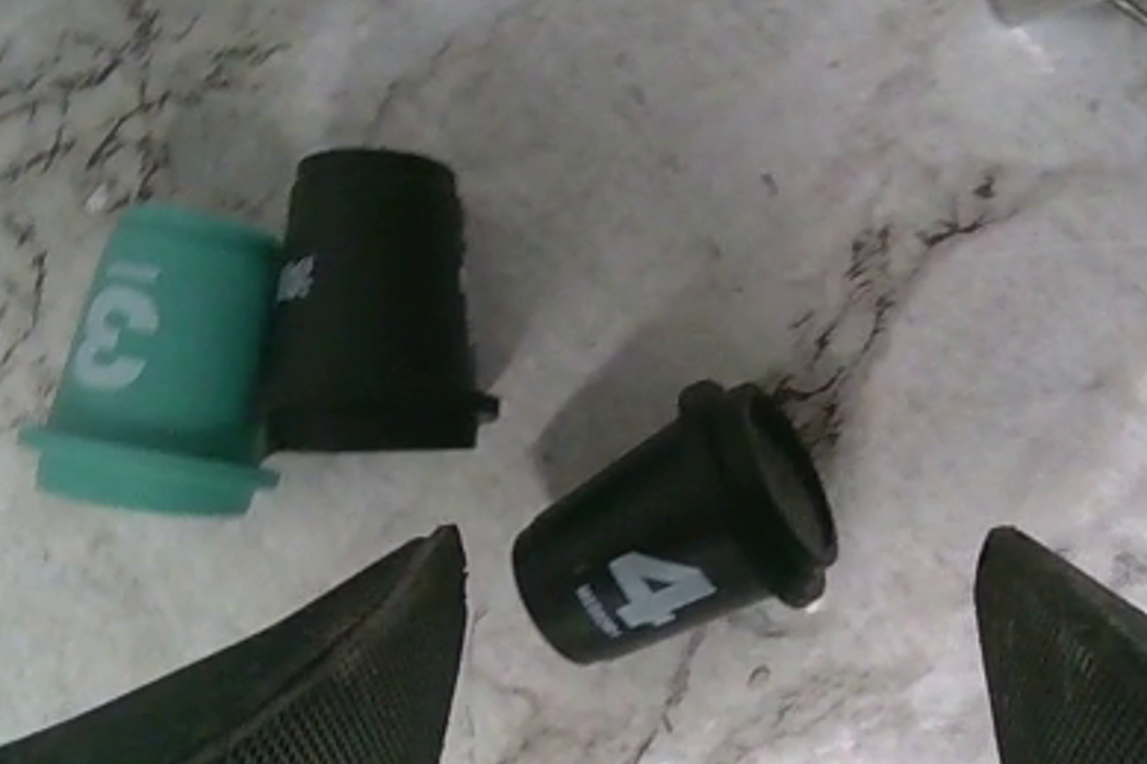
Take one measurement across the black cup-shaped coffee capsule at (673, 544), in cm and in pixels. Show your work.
Real span ≈ 2.8 cm
Edge pixels: (645, 440), (695, 625)
Apparent span = √((695 − 645)² + (625 − 440)²) = 192 px
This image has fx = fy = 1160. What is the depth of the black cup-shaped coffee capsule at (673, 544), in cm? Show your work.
Depth = focal length × real span / apparent span = 1160 × 2.8 / 192 = 16.9 cm
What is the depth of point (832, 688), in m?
0.20
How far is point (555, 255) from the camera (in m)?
0.19
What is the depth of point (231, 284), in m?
0.17
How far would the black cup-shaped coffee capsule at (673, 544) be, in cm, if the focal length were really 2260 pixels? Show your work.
Depth = focal length × real span / apparent span = 2260 × 2.8 / 192 = 33.0 cm
